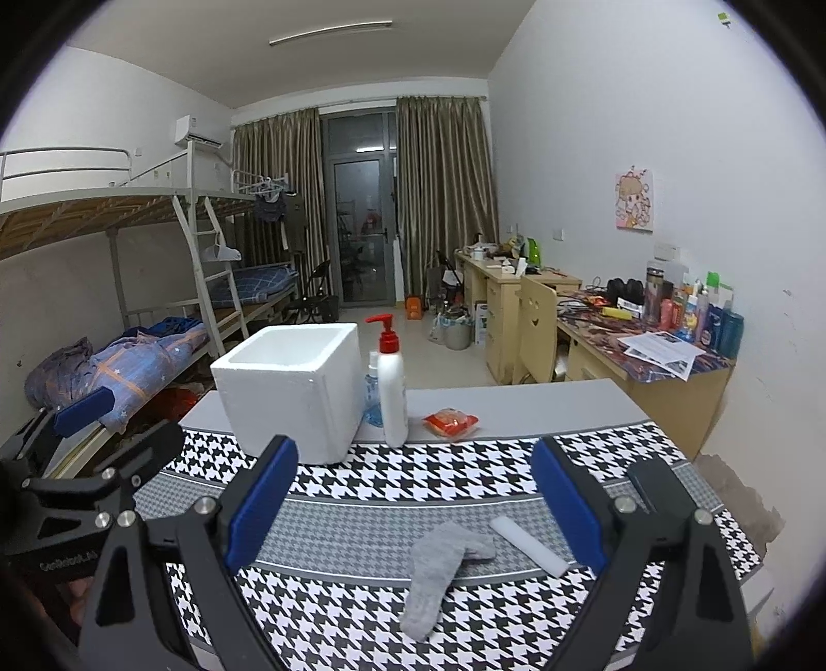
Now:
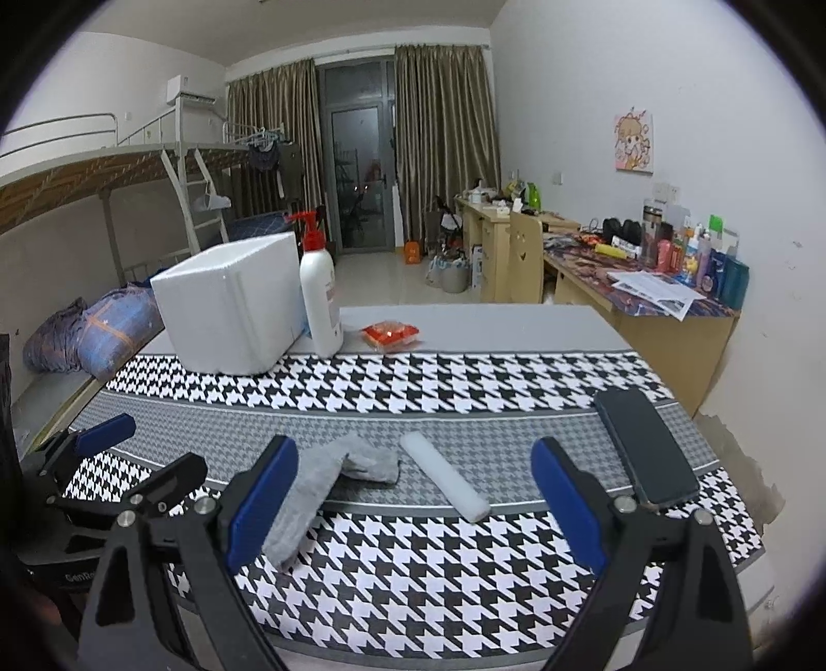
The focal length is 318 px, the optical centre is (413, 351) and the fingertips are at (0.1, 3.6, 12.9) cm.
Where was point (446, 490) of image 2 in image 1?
[534, 557]
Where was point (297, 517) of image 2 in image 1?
[431, 599]
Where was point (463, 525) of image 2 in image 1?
[551, 580]
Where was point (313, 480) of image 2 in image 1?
[441, 568]
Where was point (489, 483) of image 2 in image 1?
[563, 547]
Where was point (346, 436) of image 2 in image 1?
[444, 524]
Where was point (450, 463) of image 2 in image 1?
[533, 536]
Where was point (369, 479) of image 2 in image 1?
[477, 558]
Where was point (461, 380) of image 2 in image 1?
[522, 463]
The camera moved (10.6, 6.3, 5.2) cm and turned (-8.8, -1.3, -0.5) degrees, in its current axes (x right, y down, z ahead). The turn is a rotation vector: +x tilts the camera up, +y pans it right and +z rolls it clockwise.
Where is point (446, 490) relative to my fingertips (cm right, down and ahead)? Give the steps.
Same point in image 1: (534, 557)
Lens distortion: too large to triangulate
Depth ≈ 23.9 cm
Right of the camera ≈ 2.7 cm
Down from the camera ≈ 11.2 cm
From the fingertips = (right, down, depth) − fingertips = (2.7, 11.2, 23.9) − (0.1, 3.6, 12.9) = (2.6, 7.6, 11.0) cm
Between the fingers? no
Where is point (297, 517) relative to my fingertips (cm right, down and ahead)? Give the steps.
Same point in image 1: (431, 599)
Lens distortion: too large to triangulate
Depth ≈ 20.0 cm
Right of the camera ≈ -8.6 cm
Down from the camera ≈ 12.3 cm
From the fingertips = (right, down, depth) − fingertips = (-8.6, 12.3, 20.0) − (0.1, 3.6, 12.9) = (-8.7, 8.7, 7.1) cm
Between the fingers? no
